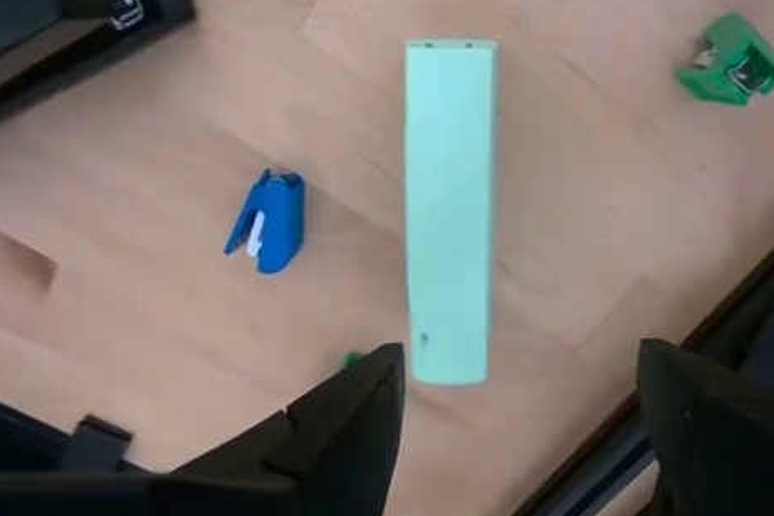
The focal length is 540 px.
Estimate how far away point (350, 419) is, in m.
0.072
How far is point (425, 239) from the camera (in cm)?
17.3
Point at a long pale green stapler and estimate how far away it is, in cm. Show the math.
Pixel: (452, 66)
Edge pixels: (450, 41), (450, 384)
Apparent span = 384 - 41 = 343 px
True span ≈ 11.2 cm
Distance = focal length * true span / apparent span = 540 * 11.2 / 343 = 17.6 cm
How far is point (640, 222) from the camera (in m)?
0.221
